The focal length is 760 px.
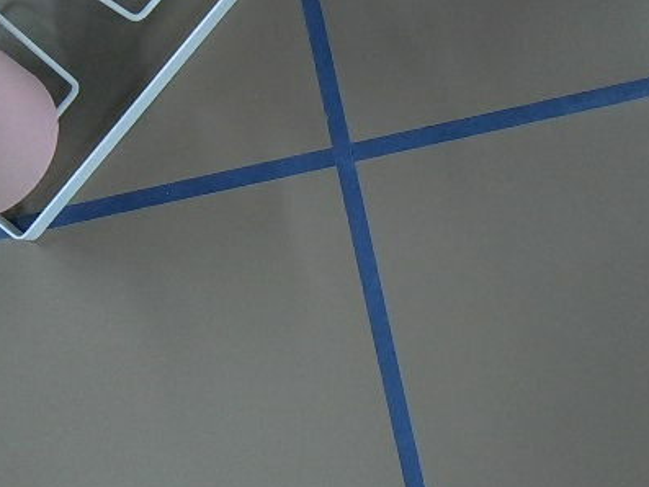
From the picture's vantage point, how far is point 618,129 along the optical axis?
0.385m

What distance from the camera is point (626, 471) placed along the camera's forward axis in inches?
14.87

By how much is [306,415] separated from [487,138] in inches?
6.79

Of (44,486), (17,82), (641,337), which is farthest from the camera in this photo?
(44,486)

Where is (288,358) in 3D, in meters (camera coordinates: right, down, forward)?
(-0.019, 0.060, 0.397)

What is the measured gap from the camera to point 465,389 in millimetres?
387

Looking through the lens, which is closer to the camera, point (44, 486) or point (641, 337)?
point (641, 337)

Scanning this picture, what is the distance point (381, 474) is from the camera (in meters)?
0.390

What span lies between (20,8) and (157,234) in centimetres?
14.1

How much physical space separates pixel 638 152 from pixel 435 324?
13.7cm

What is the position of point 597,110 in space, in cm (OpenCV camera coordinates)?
(14.1, -6.9, 38.7)

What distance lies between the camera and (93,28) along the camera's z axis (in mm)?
412

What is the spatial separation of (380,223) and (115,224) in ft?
0.457

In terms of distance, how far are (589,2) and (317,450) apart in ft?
0.892

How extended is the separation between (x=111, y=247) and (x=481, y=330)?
7.80 inches

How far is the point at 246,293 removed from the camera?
1.313 feet

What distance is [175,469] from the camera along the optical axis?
0.400m

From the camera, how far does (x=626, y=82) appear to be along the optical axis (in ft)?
1.265

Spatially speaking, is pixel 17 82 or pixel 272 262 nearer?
pixel 17 82

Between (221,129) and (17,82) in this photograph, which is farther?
(221,129)

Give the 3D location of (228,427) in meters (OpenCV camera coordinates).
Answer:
(-0.050, 0.096, 0.398)

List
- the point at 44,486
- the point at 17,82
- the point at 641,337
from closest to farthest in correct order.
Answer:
the point at 17,82
the point at 641,337
the point at 44,486

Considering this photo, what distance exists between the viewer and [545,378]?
0.384 metres
